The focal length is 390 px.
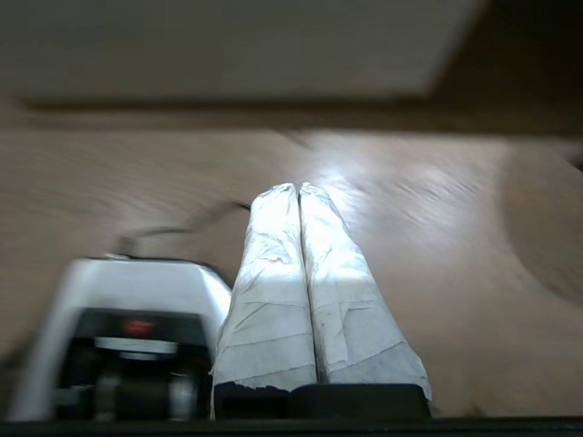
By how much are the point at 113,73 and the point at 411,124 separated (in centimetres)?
69.6

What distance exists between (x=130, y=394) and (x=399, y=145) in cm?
79.6

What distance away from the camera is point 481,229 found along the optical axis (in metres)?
0.92

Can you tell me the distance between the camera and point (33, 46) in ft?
2.31

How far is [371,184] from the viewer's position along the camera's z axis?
0.94 meters

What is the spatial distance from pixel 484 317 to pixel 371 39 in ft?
2.09

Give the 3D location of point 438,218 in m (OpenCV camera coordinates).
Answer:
(0.336, -0.001, 0.924)

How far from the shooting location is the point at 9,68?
2.604ft

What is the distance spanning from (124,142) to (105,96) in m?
0.12

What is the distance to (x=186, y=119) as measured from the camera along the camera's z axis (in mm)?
998

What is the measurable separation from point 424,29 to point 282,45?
0.788ft

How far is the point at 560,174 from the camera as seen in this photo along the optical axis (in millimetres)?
922

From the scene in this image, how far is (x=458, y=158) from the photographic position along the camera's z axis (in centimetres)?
94.1

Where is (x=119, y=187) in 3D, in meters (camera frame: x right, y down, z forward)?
(-0.451, -0.082, 0.983)

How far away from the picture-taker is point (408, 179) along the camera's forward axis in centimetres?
94.1

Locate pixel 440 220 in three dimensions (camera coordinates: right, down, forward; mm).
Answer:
(341, 4, 923)

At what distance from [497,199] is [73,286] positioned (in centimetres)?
92.4

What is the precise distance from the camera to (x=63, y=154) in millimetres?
1005
